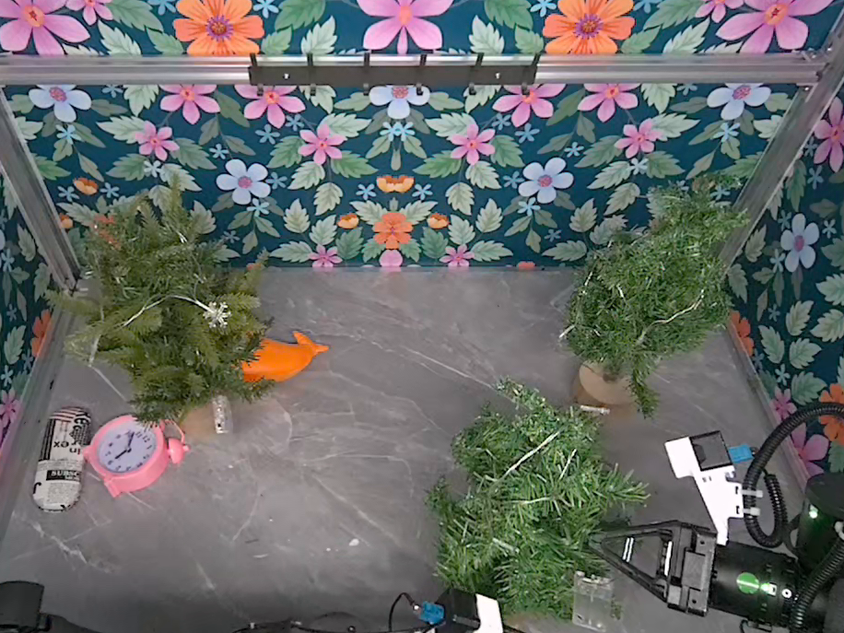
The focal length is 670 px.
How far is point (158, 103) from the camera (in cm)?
100.6
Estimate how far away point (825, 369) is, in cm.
99.3
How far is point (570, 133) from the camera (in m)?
1.06
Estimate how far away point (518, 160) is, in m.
1.10
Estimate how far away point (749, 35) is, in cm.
93.0
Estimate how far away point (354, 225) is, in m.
1.20
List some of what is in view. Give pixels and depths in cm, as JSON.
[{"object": "orange plush toy", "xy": [275, 359], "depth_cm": 106.0}, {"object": "black hook rail", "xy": [259, 75], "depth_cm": 93.4}]
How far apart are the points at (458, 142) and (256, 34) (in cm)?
34.8
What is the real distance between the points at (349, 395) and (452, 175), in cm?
40.1
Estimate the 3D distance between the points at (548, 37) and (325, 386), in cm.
60.3
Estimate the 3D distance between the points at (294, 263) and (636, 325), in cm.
63.7
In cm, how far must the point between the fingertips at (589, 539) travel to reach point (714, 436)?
14.0
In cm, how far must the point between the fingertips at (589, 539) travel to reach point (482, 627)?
14.3
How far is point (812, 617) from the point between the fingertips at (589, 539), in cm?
16.9
